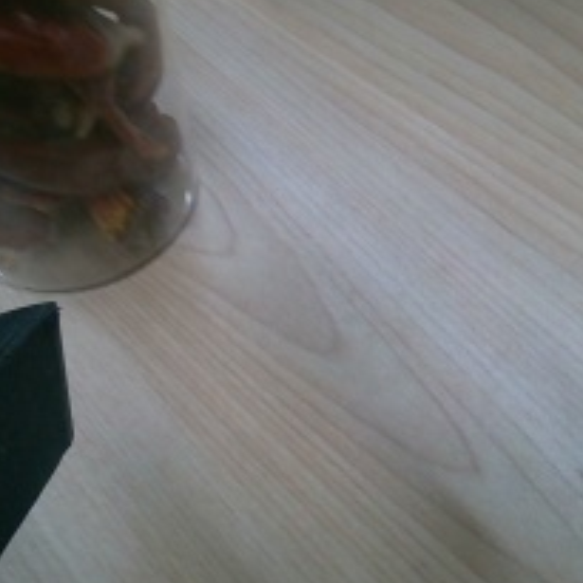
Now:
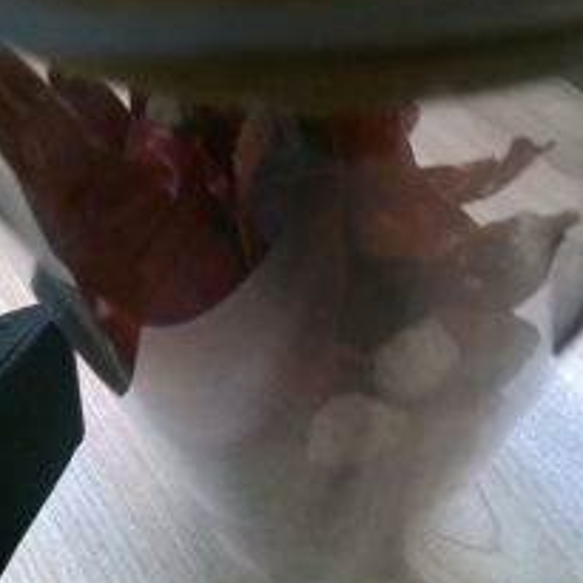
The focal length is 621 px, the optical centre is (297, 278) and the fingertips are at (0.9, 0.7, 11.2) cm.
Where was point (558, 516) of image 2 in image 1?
[292, 223]
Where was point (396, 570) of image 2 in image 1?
[133, 275]
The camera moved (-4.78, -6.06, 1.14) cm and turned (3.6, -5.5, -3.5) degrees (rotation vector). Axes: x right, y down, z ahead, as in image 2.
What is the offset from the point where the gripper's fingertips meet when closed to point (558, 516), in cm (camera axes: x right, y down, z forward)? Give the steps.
Same point in image 1: (292, 223)
Lens distortion: small
Corrected for the turn = (292, 223) rotated by (-3.6, 5.5, 3.5) degrees = (354, 264)
Disparity in y = 264 − 516 = -252 px
Pixels from centre = 264 − 278 = -14 px
Depth = (focal length × move down − pixels from centre × move ahead) ÷ disparity = (621 × (-6.06) − (-14) × 1.14) ÷ (-252) = (-3763.26 − (-15.96)) ÷ (-252) = -3747.3 ÷ (-252) = 14.9 cm
Right of the camera = (x − centre x) × depth ÷ focal length = (558 − 297) × 14.9 ÷ 621 = 6.3 cm
Down from the camera = (y − centre y) × depth ÷ focal length = (516 − 278) × 14.9 ÷ 621 = 5.7 cm
From the fingertips = (right, down, depth) − fingertips = (6.3, 5.7, 14.9) − (0.9, 0.7, 11.2) = (5.4, 5.0, 3.7) cm
Between the fingers? no
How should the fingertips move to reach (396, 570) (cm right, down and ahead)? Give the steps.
Same point in image 1: (133, 275)
Lens distortion: small
Corrected for the turn = (133, 275) rotated by (-3.6, 5.5, 3.5) degrees = (195, 306)
Disparity in y = 306 − 570 = -264 px
Pixels from centre = 306 − 278 = 28 px
Depth = (focal length × move down − pixels from centre × move ahead) ÷ disparity = (621 × (-6.06) − 28 × 1.14) ÷ (-264) = (-3763.26 − 31.92) ÷ (-264) = -3795.18 ÷ (-264) = 14.4 cm
Right of the camera = (x − centre x) × depth ÷ focal length = (396 − 297) × 14.4 ÷ 621 = 2.3 cm
Down from the camera = (y − centre y) × depth ÷ focal length = (570 − 278) × 14.4 ÷ 621 = 6.8 cm
From the fingertips = (right, down, depth) − fingertips = (2.3, 6.8, 14.4) − (0.9, 0.7, 11.2) = (1.4, 6.1, 3.2) cm
Between the fingers? no
